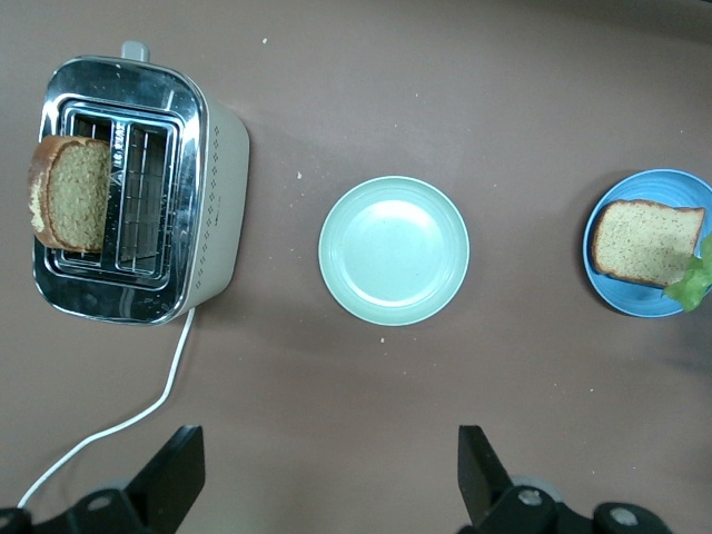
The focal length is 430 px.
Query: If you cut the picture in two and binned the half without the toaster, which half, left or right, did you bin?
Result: right
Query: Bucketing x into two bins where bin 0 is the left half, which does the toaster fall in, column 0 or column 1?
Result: column 0
